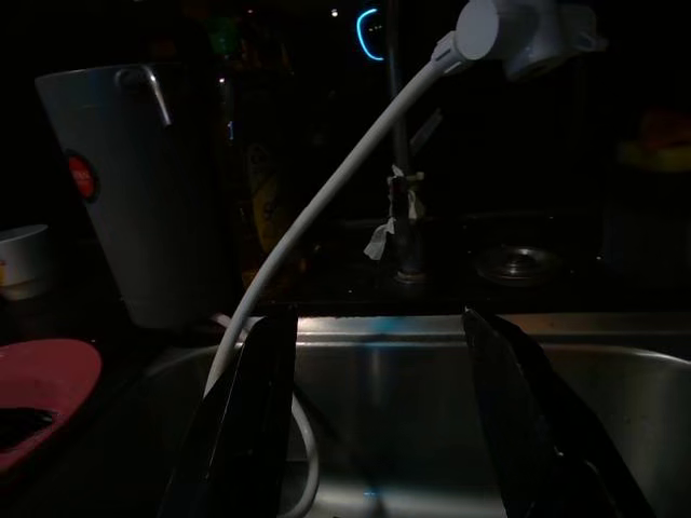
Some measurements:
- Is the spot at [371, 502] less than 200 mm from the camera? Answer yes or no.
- No.
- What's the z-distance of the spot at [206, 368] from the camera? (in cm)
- I'd say 44.5 cm.
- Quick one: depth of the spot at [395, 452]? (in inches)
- Estimated at 17.6 in.
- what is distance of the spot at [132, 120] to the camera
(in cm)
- About 35.6 cm.
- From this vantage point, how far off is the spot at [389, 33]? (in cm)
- Looks like 35.9 cm.
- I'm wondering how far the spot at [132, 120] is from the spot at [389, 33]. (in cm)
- About 22.2 cm apart.
